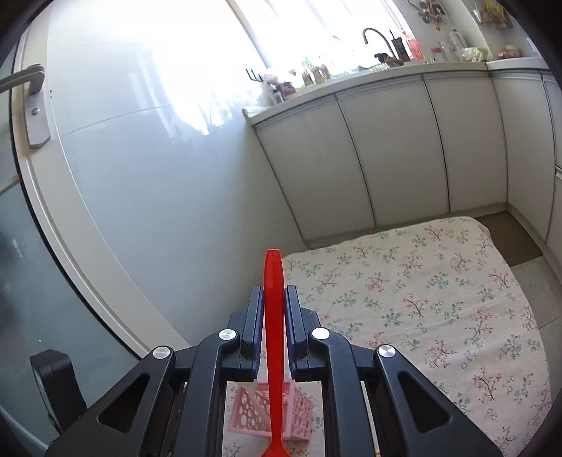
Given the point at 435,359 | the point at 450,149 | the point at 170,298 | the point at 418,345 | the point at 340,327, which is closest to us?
the point at 435,359

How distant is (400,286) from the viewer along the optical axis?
1.230ft

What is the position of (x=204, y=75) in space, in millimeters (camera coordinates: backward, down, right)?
(-652, -654, -281)

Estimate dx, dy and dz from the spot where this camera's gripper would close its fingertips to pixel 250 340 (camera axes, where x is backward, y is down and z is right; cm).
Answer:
(4.8, 0.6, -1.1)

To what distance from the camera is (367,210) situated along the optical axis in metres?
0.949

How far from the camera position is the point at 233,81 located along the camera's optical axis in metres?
0.826

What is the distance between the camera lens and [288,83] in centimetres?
119.9

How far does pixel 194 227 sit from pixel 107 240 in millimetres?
251

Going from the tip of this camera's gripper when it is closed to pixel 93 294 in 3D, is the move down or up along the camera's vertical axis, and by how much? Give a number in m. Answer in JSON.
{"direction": "down", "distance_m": 0.040}

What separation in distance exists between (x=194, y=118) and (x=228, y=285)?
0.549 m

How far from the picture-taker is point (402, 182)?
813 mm

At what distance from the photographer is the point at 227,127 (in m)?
0.747

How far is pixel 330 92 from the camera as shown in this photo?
70.8cm

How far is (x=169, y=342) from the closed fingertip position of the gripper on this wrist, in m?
0.282

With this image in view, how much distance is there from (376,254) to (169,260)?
0.497m

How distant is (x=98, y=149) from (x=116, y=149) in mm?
48

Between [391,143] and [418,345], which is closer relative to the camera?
[418,345]

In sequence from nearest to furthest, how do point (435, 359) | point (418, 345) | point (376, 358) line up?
point (376, 358)
point (435, 359)
point (418, 345)

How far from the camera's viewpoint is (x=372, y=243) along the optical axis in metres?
0.515

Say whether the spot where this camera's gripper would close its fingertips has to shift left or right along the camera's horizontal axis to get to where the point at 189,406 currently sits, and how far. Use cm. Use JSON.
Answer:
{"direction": "left", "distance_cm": 2.6}

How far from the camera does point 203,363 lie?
65 millimetres

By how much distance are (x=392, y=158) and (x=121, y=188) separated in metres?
0.956

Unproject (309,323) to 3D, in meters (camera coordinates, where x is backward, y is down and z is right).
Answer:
(-0.091, 0.039, 0.016)

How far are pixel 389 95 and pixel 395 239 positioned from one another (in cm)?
61.3

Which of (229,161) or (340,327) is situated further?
(229,161)

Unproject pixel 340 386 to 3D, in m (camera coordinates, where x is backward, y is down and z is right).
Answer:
(-0.053, 0.047, 0.021)

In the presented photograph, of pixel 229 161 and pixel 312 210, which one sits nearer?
pixel 229 161
